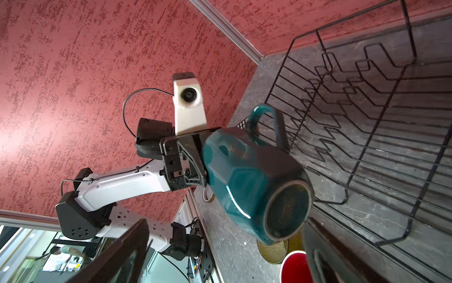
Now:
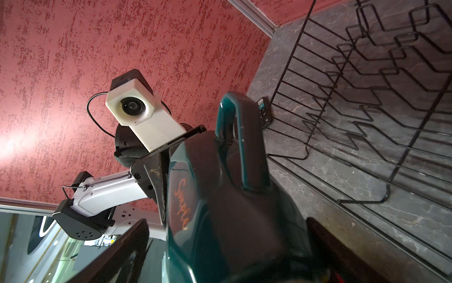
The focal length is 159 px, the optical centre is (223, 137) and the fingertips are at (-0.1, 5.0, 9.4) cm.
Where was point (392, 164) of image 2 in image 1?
[349, 173]
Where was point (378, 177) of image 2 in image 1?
[339, 183]
